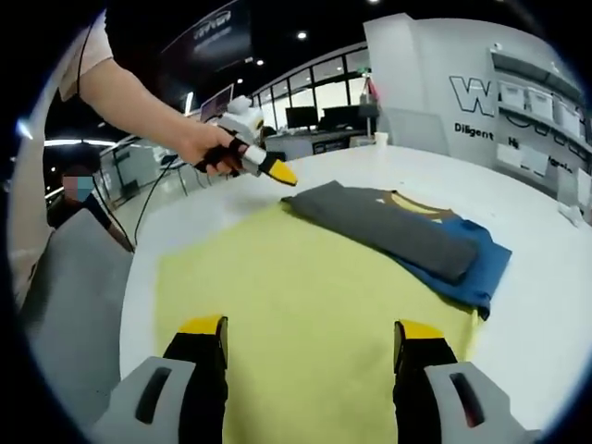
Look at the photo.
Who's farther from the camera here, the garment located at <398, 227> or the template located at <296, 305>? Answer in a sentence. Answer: Between the garment located at <398, 227> and the template located at <296, 305>, the more distant from the lens is the garment.
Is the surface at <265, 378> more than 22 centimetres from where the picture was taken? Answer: no
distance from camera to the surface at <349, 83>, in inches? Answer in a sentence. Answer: The camera sees the surface at <349, 83> at a depth of 115.8 inches.
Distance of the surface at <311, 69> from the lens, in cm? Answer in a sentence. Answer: The camera sees the surface at <311, 69> at a depth of 337.9 centimetres.
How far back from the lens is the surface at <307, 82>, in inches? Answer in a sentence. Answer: From where the picture was taken, the surface at <307, 82> is about 144.9 inches away.
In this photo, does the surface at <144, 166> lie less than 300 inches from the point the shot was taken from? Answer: yes
